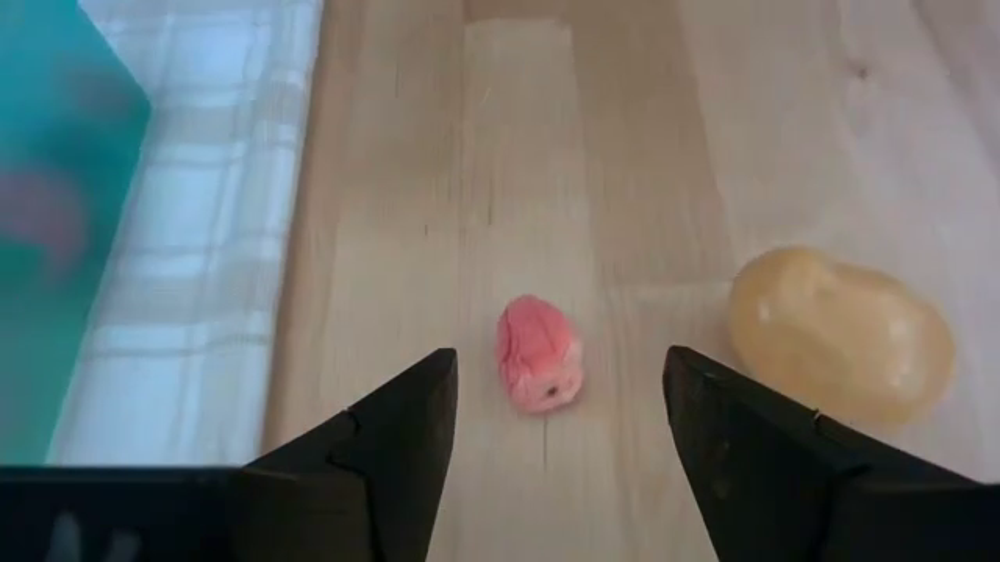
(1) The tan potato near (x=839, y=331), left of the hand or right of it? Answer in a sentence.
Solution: With respect to the fingers, the tan potato near (x=839, y=331) is located on the right.
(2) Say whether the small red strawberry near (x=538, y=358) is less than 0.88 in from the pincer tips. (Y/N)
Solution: N
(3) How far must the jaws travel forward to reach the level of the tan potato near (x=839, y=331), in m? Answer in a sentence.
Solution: Along where the gripper points, the separation between its tips and the tan potato near (x=839, y=331) is 0.020 m.
